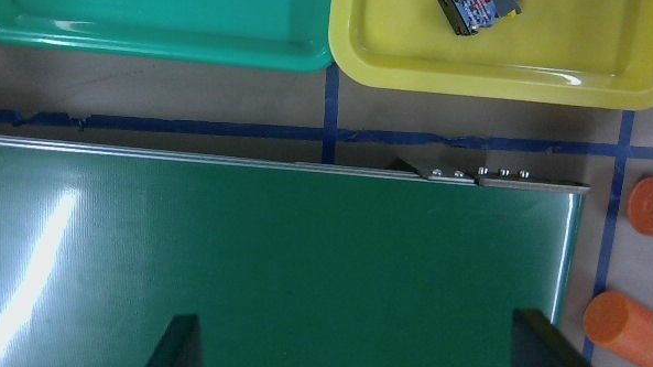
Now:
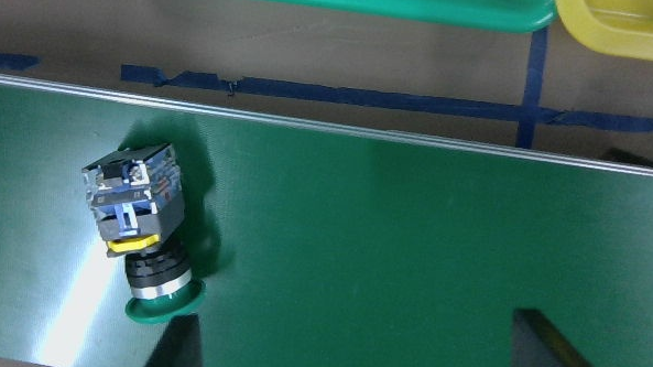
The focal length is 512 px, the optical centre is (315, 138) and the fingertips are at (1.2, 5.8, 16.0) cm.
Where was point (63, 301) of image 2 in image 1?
out of view
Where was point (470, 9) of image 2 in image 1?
[267, 56]
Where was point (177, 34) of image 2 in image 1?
[30, 82]
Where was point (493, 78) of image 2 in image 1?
[299, 108]
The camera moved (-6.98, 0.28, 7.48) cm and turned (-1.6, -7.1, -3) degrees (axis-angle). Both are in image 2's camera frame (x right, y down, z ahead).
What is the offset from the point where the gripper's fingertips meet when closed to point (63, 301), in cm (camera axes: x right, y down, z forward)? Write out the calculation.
In image 1: out of view, so can't triangulate
Depth ~ 26.8 cm
Right of the camera = (x - centre x) * depth / focal length = (63 - 315) * 26.8 / 512 = -13.2 cm
Down from the camera = (y - centre y) * depth / focal length = (301 - 138) * 26.8 / 512 = 8.5 cm
From the fingertips = (right, down, depth) - fingertips = (-13.2, 8.5, 26.8) - (1.2, 5.8, 16.0) = (-14.4, 2.7, 10.8) cm
Between the fingers? no
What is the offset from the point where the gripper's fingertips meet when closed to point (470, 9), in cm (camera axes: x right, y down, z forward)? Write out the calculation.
In image 1: (267, 56)
Lens distortion: small
With the camera's turn undone = (267, 56) rotated by (1.6, 7.1, 3) degrees = (335, 41)
Shift in x = 335 - 470 = -135 px
Pixels from centre = 335 - 315 = 20 px
Depth = (focal length * move right - pixels from centre * move ahead) / shift = (512 * (-6.98) - 20 * 7.48) / (-135) = (-3573.76 - 149.6) / (-135) = -3723.36 / (-135) = 27.6 cm
Right of the camera = (x - centre x) * depth / focal length = (470 - 315) * 27.6 / 512 = 8.4 cm
Down from the camera = (y - centre y) * depth / focal length = (9 - 138) * 27.6 / 512 = -7.0 cm
From the fingertips = (right, down, depth) - fingertips = (8.4, -7.0, 27.6) - (1.2, 5.8, 16.0) = (7.2, -12.8, 11.6) cm
Between the fingers? no
